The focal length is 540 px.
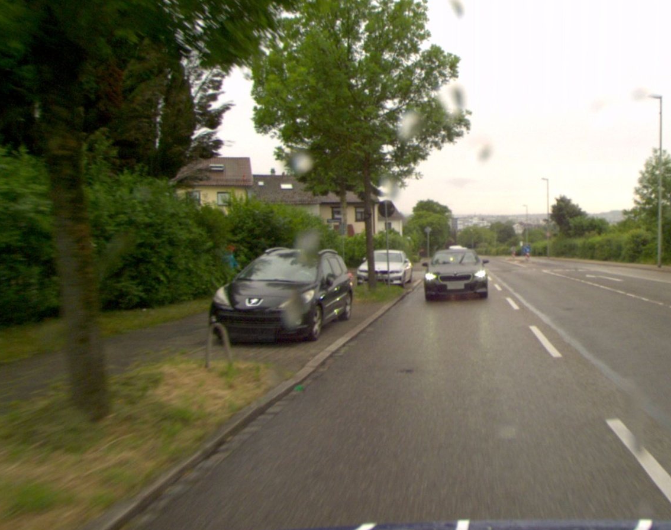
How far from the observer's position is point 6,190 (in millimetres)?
9822

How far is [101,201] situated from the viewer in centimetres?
1192

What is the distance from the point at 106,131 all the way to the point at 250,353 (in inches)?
307

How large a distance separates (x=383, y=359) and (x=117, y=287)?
7.03 metres

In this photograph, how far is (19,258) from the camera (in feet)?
31.7

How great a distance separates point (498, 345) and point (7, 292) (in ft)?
26.3

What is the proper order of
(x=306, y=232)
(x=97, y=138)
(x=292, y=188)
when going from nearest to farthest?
(x=97, y=138), (x=306, y=232), (x=292, y=188)

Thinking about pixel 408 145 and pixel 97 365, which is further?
pixel 408 145

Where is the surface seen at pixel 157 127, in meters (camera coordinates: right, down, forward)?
(-4.07, -3.40, 14.61)

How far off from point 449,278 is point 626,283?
8.10m

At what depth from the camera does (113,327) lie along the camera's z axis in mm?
11588

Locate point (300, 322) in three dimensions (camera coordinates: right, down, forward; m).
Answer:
(-0.41, 0.90, 8.92)

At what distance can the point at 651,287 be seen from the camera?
15831 mm

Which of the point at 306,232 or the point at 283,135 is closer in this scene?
the point at 283,135

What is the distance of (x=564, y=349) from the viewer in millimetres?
7585

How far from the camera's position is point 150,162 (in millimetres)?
16984

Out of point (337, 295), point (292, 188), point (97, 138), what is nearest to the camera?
point (337, 295)

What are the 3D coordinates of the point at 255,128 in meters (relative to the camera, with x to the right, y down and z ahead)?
(-2.24, -4.33, 18.01)

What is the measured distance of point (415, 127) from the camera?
17.0 meters

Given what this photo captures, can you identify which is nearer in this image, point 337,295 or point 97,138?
point 337,295

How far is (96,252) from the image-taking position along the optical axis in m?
11.6

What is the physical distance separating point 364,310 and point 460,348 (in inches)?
242

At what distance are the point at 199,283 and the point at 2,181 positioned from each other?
5796mm
